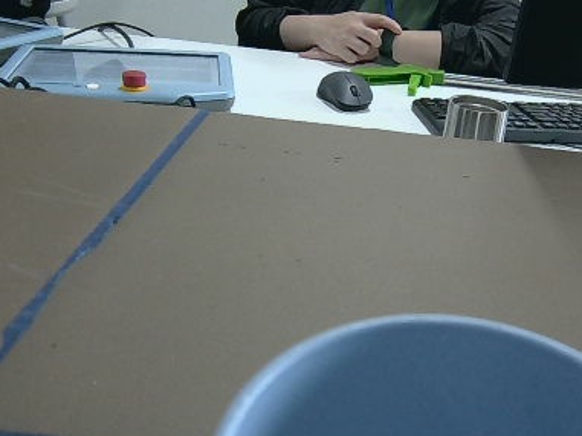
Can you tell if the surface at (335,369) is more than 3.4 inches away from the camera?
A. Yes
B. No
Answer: A.
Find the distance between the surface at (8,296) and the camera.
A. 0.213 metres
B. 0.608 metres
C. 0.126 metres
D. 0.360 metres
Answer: D.
